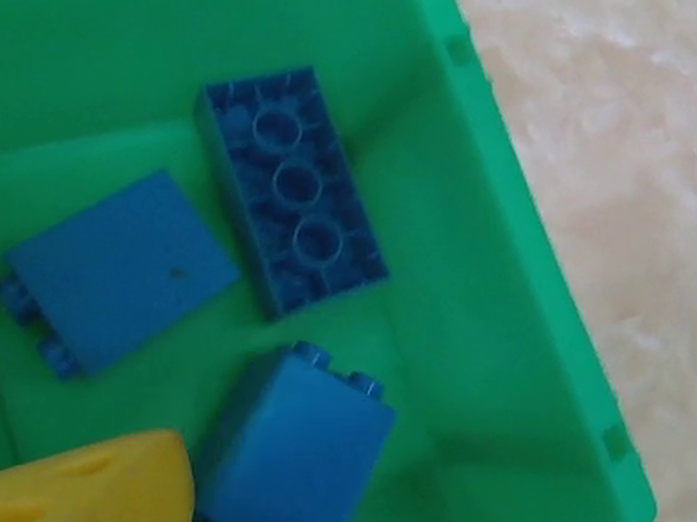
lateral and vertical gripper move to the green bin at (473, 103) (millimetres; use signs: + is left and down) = -5, -27
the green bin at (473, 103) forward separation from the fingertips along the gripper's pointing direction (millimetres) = 77
